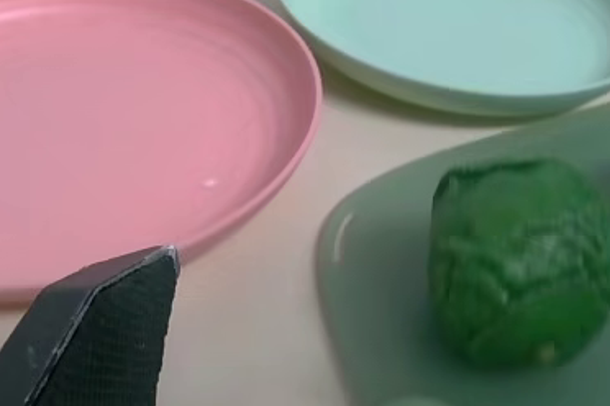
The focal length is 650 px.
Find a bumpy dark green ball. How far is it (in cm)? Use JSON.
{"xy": [525, 262], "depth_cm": 16.0}
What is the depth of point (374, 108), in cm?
28.0
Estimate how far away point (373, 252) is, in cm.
21.7
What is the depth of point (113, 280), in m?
0.080
